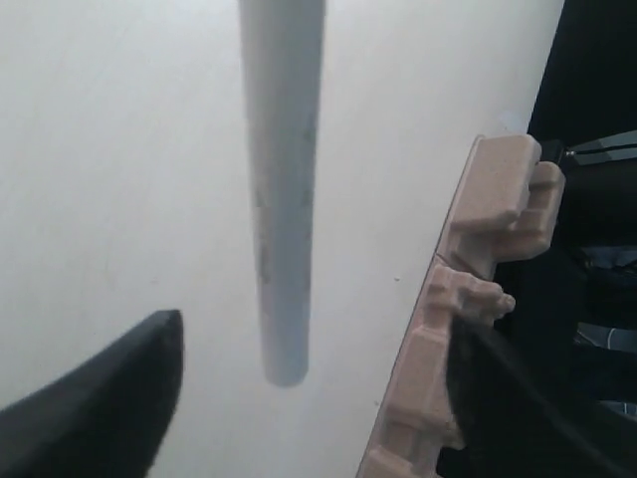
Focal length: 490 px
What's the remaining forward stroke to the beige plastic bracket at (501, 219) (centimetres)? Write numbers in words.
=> Twenty-two centimetres.
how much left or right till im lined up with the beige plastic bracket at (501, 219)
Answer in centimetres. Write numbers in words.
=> Thirteen centimetres to the right.
